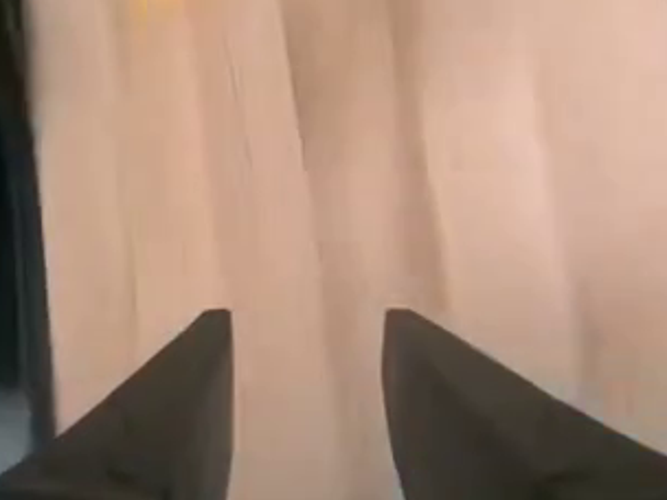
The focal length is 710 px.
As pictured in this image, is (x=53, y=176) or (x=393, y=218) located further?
(x=53, y=176)

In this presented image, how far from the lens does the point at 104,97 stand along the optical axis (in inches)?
13.20

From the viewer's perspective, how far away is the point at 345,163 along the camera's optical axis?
0.946 feet

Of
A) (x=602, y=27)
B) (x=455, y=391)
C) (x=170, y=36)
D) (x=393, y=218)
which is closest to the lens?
(x=455, y=391)

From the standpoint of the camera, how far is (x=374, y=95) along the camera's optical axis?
284 millimetres

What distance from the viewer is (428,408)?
0.291ft

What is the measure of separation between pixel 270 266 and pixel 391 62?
0.096 meters

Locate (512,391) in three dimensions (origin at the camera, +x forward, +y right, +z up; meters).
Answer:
(0.082, 0.019, -0.016)

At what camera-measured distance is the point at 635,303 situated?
0.819 ft

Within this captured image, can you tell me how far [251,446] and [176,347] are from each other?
226 millimetres

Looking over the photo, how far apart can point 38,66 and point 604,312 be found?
28.8 centimetres

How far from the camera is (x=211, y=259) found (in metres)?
0.312

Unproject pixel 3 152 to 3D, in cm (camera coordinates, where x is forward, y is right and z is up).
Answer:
(36.0, -17.7, 5.2)

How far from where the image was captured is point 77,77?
1.123ft

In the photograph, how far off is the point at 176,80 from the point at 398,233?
0.127 meters

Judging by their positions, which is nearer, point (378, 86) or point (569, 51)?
point (569, 51)

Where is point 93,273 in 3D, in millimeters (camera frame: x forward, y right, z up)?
(337, -118, -11)

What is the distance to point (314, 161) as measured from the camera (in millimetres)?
293

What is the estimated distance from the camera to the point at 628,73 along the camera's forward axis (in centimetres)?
25.1

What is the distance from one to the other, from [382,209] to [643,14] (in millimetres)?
111

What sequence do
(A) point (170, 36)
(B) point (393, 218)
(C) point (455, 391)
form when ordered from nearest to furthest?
(C) point (455, 391) < (B) point (393, 218) < (A) point (170, 36)

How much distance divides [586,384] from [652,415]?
0.021m
